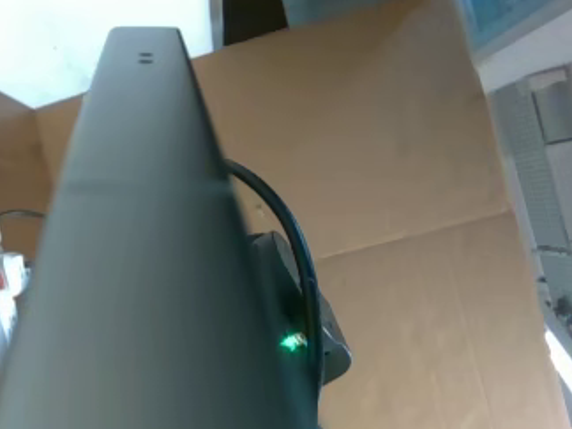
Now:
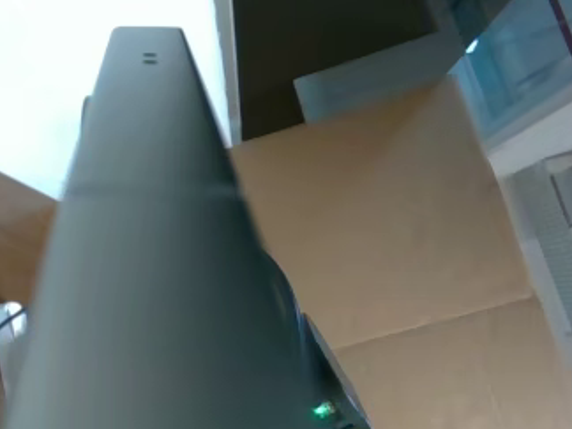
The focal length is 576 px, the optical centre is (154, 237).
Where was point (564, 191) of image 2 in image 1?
[543, 109]
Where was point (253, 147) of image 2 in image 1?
[235, 51]
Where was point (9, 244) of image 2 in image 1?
out of view
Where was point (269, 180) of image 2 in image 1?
[250, 88]
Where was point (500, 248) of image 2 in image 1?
[481, 161]
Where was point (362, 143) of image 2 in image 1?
[349, 50]
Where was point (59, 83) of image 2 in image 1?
out of view
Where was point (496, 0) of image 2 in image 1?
out of view
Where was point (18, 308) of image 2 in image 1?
out of view
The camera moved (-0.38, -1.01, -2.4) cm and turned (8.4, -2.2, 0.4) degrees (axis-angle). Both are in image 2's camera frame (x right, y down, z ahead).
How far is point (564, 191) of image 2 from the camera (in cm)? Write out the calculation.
In image 1: (543, 109)
Lens distortion: too large to triangulate
Depth: about 329.8 cm
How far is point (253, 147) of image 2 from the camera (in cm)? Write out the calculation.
In image 1: (235, 51)
Lens distortion: small
With the camera's turn undone = (235, 51) rotated by (-8.4, 2.2, -0.4) degrees = (253, 139)
Parallax in y = 139 - 147 = -8 px, too small to triangulate
Depth: about 111.1 cm
